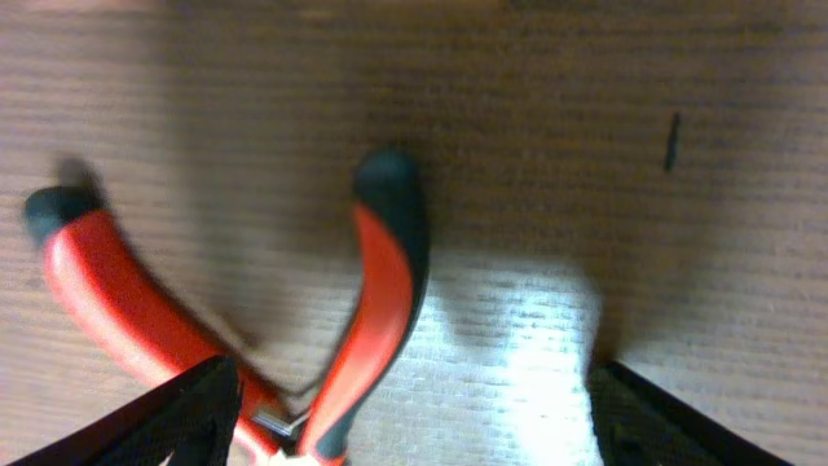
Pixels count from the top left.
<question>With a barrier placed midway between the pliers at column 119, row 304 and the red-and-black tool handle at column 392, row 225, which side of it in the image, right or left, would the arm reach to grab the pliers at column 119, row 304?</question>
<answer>left</answer>
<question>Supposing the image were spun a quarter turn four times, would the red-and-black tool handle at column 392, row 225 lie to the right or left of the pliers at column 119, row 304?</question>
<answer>right</answer>
